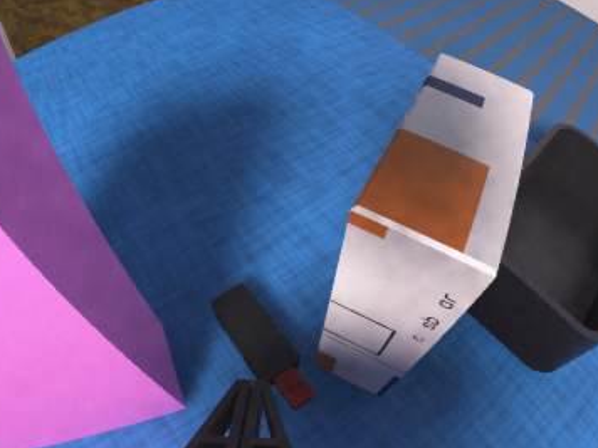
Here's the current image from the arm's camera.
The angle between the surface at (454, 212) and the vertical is 90°.
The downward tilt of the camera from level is 55°.
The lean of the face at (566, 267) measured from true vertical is 90°.
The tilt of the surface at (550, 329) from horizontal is 90°.
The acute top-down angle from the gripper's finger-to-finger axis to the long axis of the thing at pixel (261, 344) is 54°.
